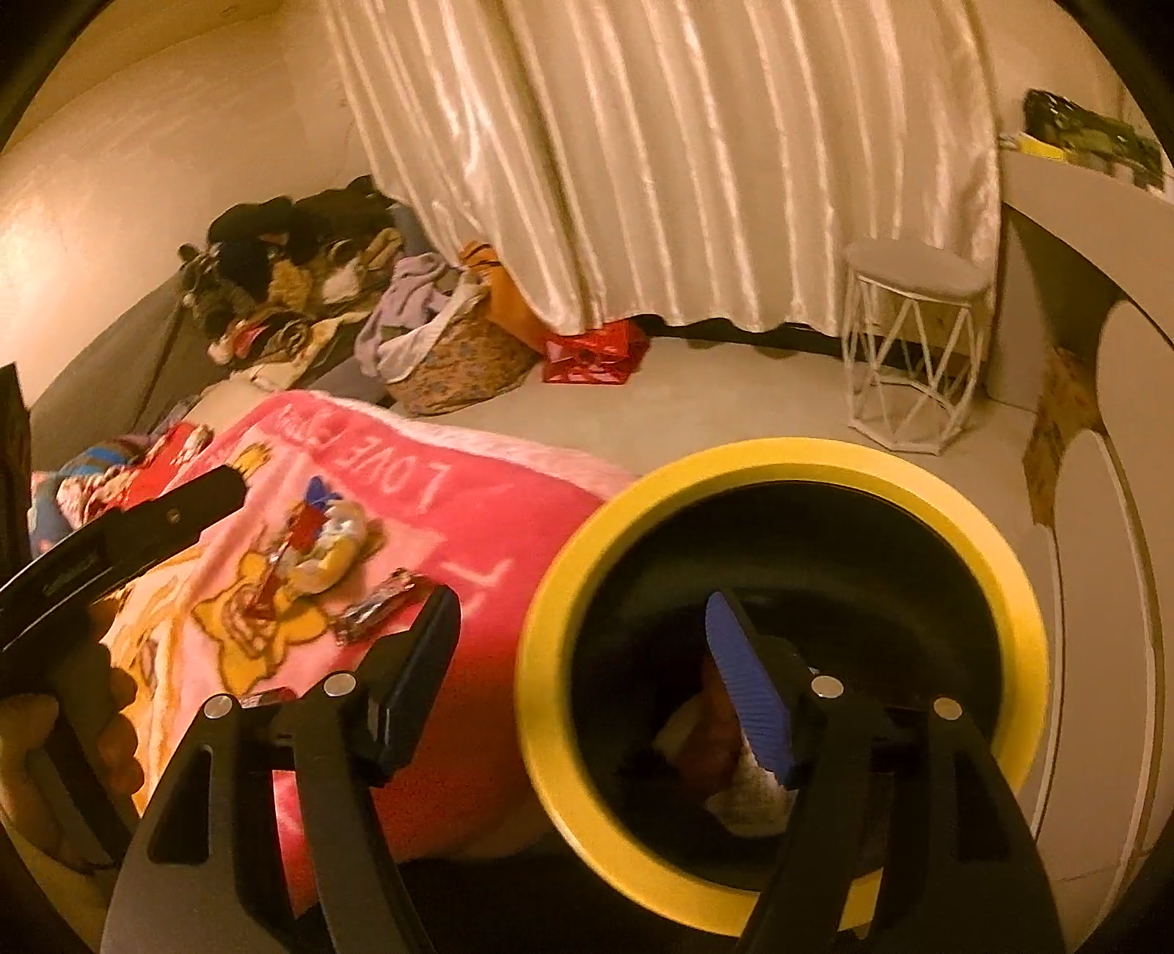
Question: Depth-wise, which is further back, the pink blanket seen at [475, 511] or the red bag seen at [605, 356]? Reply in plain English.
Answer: Seen from the camera, of the pink blanket seen at [475, 511] and the red bag seen at [605, 356] the further one is the red bag.

